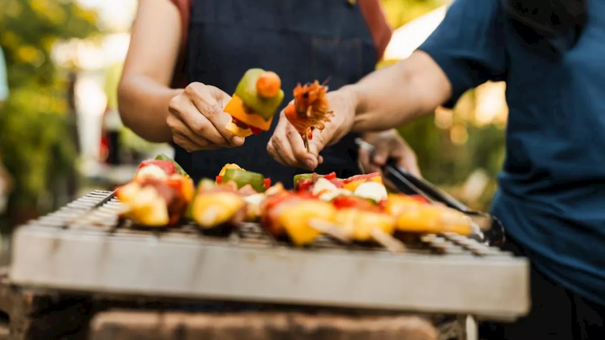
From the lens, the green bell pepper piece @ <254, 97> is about 3.4ft away.
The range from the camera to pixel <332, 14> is 5.0ft.
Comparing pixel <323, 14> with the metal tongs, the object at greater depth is pixel <323, 14>.
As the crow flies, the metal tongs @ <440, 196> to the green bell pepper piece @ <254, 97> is 1.2ft.
